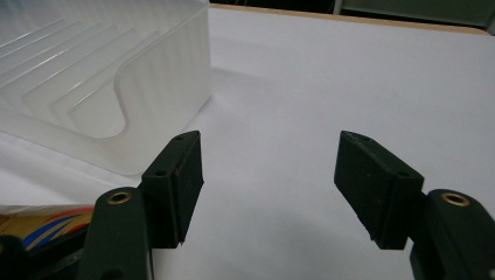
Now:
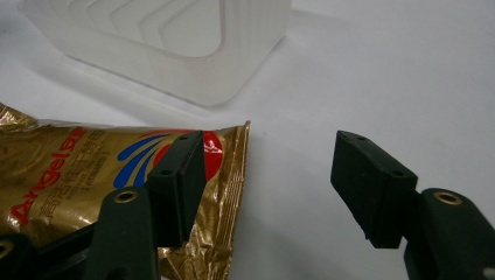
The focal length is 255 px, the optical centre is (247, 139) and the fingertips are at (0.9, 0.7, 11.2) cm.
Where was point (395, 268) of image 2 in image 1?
out of view
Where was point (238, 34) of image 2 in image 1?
[147, 112]
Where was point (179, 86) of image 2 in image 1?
[97, 160]
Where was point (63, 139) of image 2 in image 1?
out of view
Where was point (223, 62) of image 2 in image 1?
[134, 139]
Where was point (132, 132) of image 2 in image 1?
[39, 215]
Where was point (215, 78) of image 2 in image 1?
[129, 153]
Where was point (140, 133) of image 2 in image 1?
[48, 215]
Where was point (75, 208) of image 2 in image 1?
out of view
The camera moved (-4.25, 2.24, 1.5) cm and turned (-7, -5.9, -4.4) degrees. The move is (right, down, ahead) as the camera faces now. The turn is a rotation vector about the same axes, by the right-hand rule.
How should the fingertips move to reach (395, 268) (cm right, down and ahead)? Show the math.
Same point in image 1: out of view, so can't triangulate
Depth by eye ≈ 12.4 cm
Right of the camera ≈ 7.3 cm
Down from the camera ≈ 6.4 cm
From the fingertips = (right, down, depth) − fingertips = (7.3, 6.4, 12.4) − (0.9, 0.7, 11.2) = (6.4, 5.7, 1.2) cm
Between the fingers? no
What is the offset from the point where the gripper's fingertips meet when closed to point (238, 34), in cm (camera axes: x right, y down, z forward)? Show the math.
Same point in image 1: (147, 112)
Lens distortion: small
With the camera's turn undone = (147, 112) rotated by (7, 5.9, 4.4) degrees = (178, 75)
Disparity in x = 178 − 238 = -60 px
Pixels from centre = 178 − 247 = -69 px
Depth = (focal length × move right − pixels from centre × move ahead) / disparity = (255 × (-4.25) − (-69) × 1.5) / (-60) = (-1083.75 − (-103.5)) / (-60) = -980.25 / (-60) = 16.3 cm
Right of the camera = (x − centre x) × depth / focal length = (238 − 247) × 16.3 / 255 = -0.6 cm
Down from the camera = (y − centre y) × depth / focal length = (34 − 139) × 16.3 / 255 = -6.7 cm
From the fingertips = (right, down, depth) − fingertips = (-0.6, -6.7, 16.3) − (0.9, 0.7, 11.2) = (-1.5, -7.4, 5.1) cm
Between the fingers? no
